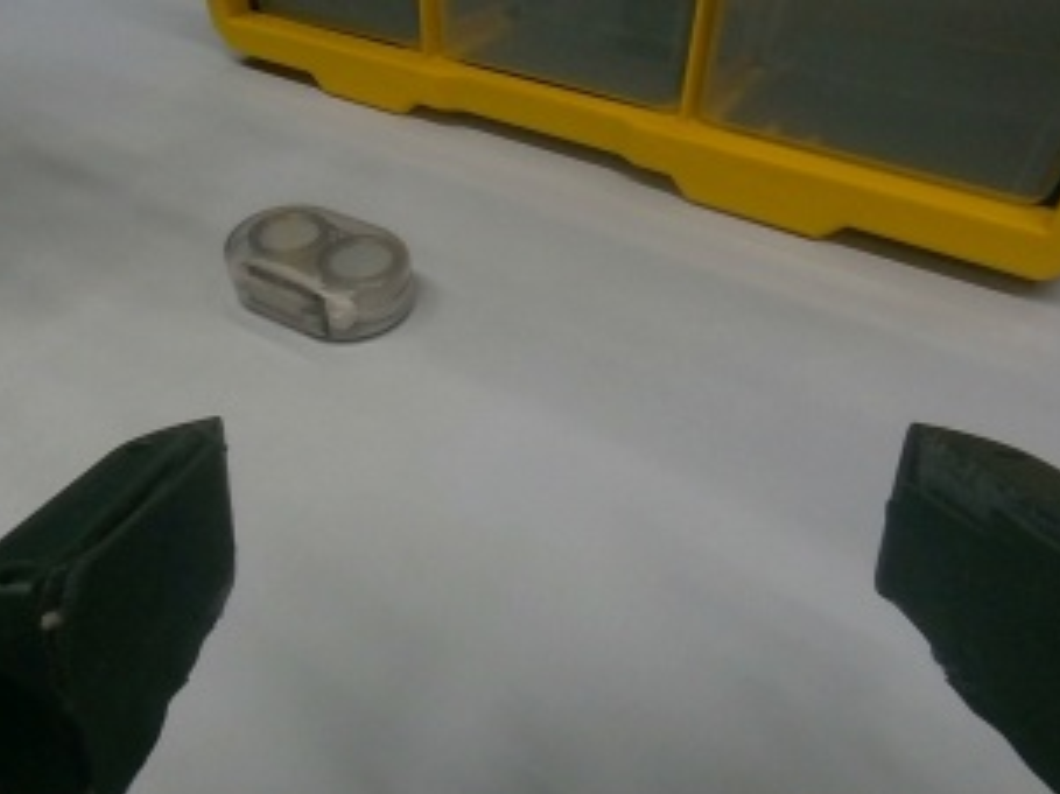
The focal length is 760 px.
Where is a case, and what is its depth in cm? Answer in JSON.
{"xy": [320, 267], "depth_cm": 23.4}
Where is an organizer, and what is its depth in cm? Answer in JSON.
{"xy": [792, 180], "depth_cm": 25.8}
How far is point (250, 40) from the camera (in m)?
0.381
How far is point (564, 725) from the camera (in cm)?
14.9
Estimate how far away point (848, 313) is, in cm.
23.7
